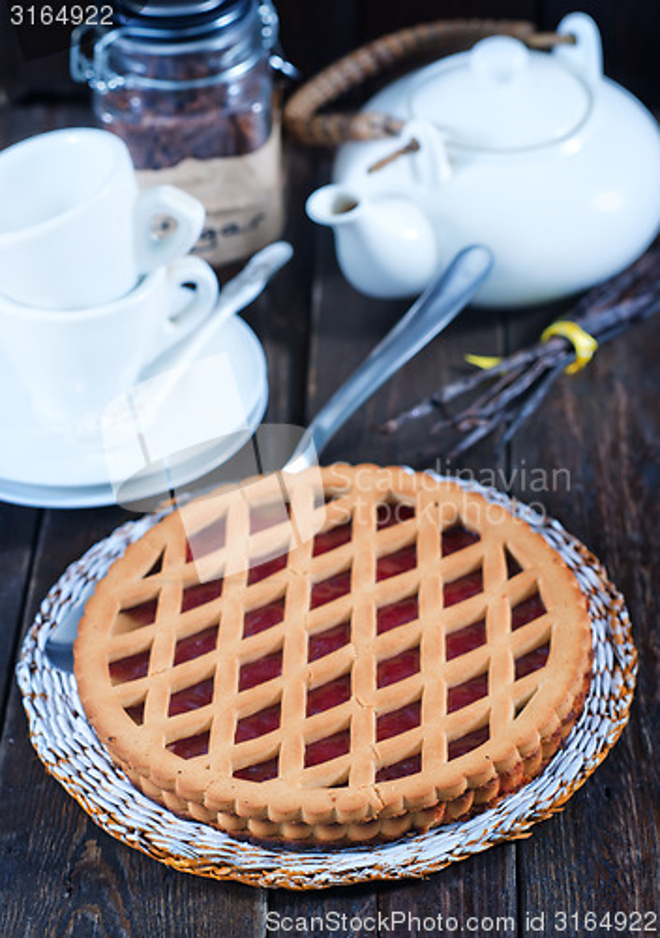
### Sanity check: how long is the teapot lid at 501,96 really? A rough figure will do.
About 101 mm, I think.

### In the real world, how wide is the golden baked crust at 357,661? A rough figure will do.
Just about 242 mm.

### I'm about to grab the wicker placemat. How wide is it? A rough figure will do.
Roughly 268 mm.

